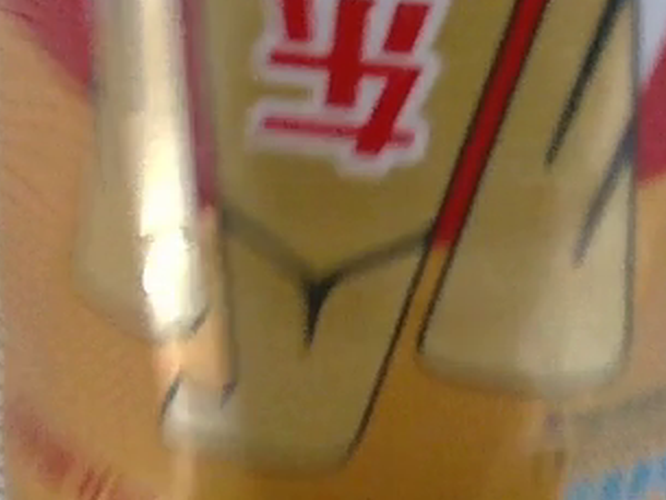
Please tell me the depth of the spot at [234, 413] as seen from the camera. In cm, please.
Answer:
6.3 cm.
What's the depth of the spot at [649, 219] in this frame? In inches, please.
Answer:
2.5 in.
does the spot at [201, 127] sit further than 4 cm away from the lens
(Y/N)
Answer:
Y.
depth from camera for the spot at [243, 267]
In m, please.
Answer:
0.061 m.
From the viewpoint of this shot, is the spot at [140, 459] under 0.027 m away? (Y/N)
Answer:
N.
